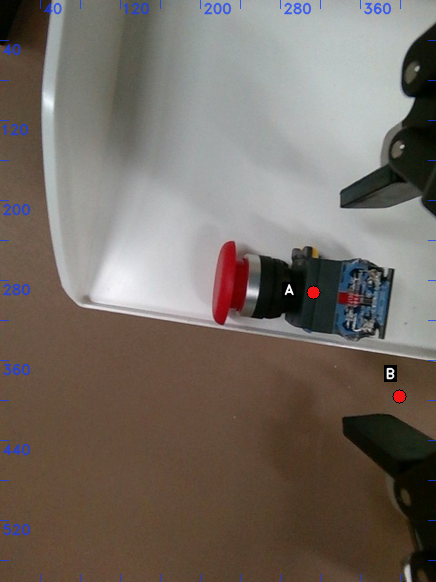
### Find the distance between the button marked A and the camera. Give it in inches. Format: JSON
{"value_in": 6.8}

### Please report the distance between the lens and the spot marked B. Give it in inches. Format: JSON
{"value_in": 13.9}

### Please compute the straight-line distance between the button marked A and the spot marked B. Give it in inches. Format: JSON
{"value_in": 9.8}

